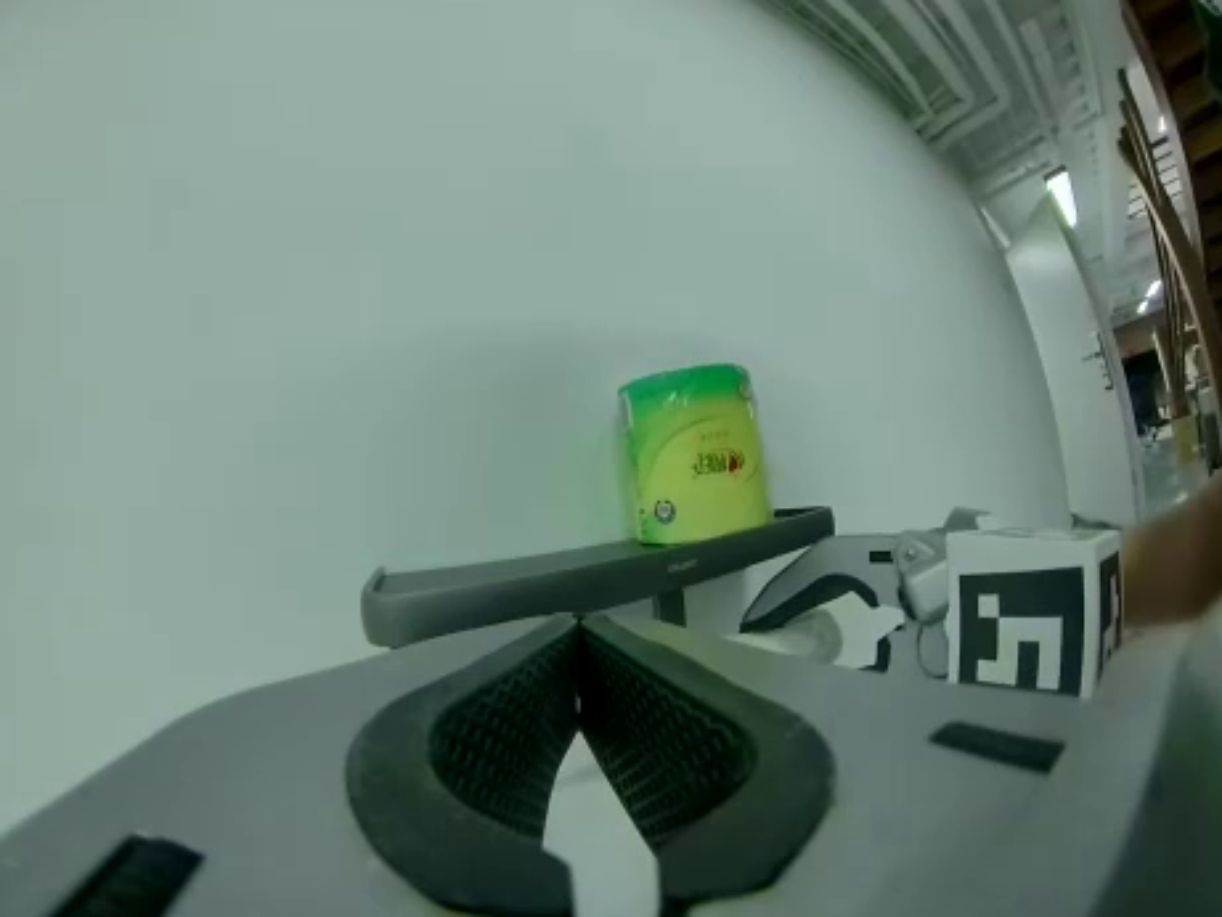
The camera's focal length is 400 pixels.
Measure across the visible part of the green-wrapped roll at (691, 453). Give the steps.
Real size ≈ 8.8 cm
Endpoints: (624, 465), (763, 442)
Size in pixels = √((763 - 624)² + (465 - 442)²) = 141 px
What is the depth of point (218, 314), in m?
0.20
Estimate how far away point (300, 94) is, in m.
0.25
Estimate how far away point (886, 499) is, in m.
0.43
